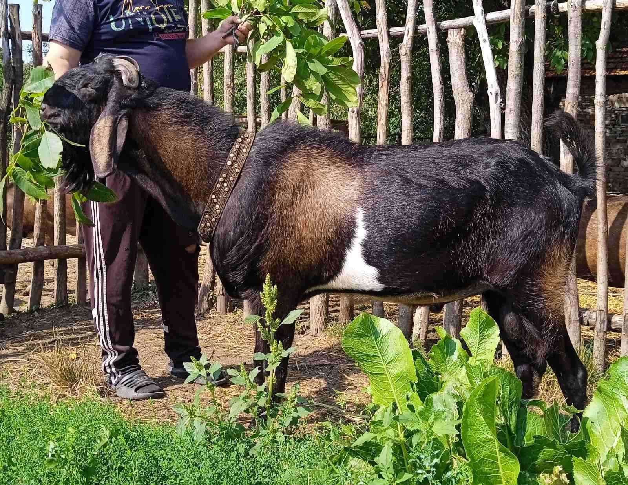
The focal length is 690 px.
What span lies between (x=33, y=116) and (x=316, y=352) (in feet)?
8.69

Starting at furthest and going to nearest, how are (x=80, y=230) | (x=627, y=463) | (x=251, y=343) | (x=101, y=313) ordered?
(x=80, y=230)
(x=251, y=343)
(x=101, y=313)
(x=627, y=463)

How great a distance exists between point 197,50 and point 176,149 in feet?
3.26

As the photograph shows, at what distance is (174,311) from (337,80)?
5.50 ft

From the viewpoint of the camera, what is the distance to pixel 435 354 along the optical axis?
2.58 metres

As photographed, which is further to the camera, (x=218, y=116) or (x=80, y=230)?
(x=80, y=230)

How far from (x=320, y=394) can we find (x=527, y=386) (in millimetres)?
1276

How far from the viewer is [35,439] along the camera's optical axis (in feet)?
8.89

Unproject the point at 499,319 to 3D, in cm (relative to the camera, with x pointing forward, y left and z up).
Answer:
(340, -91, -38)

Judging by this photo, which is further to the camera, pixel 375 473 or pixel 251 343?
pixel 251 343

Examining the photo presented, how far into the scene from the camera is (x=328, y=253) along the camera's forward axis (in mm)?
3248

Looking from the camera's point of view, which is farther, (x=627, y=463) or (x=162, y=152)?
(x=162, y=152)

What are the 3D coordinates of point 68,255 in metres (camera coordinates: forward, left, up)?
(5.96, 2.11, -0.11)

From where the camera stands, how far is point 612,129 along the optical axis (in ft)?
54.2

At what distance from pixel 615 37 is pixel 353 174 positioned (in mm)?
9462

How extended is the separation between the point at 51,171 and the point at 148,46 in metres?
0.85

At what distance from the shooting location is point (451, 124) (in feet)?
48.4

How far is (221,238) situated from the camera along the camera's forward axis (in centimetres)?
327

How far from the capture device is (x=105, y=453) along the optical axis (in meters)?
2.58

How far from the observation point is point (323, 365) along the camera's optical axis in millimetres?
4723

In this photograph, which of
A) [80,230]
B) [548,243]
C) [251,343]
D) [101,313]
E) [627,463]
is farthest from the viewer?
[80,230]

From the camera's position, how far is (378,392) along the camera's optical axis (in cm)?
250

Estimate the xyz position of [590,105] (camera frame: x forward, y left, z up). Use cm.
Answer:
(1588, -632, 313)
